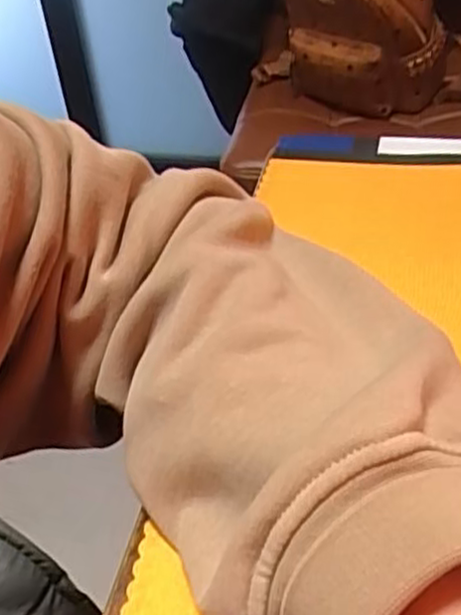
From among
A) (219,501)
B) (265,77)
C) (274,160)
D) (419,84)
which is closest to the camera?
(219,501)

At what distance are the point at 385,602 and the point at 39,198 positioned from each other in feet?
0.567

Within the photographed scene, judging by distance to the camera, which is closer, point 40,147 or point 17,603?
point 40,147

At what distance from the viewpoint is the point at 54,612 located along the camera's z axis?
1.645 ft

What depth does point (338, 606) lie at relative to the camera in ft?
0.585

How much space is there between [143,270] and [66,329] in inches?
1.46

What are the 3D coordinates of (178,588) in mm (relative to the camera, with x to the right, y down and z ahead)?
(-17, 93, 243)

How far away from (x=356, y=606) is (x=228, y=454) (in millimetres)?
65

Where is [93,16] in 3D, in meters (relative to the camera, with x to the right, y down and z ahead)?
(-0.311, -0.661, 1.723)

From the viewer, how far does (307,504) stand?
0.194 meters

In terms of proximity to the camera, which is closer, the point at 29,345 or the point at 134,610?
the point at 134,610

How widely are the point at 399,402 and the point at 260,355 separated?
0.178 feet

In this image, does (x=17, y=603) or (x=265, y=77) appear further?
(x=265, y=77)

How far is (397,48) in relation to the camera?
3.483 feet

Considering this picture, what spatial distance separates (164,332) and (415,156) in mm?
239

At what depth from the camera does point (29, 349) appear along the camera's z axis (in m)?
0.288

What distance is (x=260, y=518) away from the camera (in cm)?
19.9

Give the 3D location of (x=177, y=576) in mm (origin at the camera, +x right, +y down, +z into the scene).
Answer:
(-18, 90, 247)

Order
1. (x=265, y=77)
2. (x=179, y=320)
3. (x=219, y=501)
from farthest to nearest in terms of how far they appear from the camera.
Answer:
(x=265, y=77)
(x=179, y=320)
(x=219, y=501)

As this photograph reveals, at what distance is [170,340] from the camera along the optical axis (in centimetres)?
26.2

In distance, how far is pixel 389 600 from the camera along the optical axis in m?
0.170

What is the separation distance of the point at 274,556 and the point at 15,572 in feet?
1.163

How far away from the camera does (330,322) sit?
0.278m
